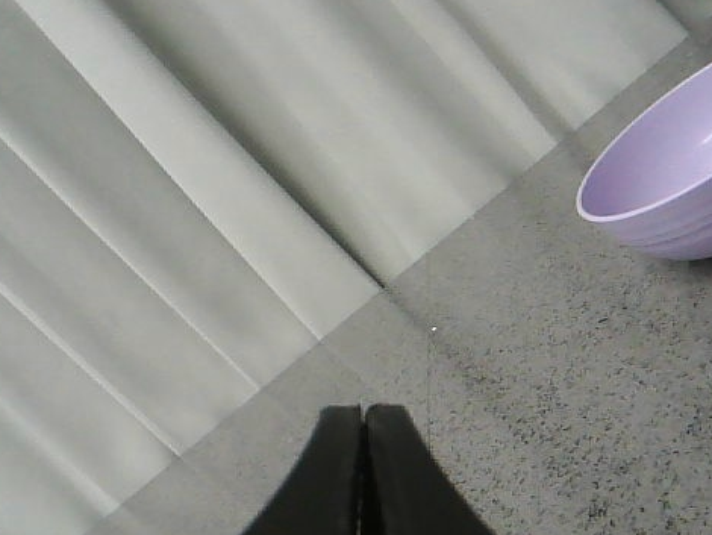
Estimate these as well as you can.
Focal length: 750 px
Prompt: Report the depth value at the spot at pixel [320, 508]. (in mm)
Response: 85 mm

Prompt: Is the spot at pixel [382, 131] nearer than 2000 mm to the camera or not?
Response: Yes

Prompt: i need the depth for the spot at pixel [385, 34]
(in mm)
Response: 725 mm

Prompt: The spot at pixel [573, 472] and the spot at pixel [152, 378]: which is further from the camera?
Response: The spot at pixel [152, 378]

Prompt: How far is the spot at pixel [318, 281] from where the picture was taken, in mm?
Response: 805 mm

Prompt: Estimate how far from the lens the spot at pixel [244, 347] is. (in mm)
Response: 849 mm

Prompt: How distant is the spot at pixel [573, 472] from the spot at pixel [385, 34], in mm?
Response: 515 mm

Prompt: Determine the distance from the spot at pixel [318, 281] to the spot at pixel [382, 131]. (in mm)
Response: 174 mm

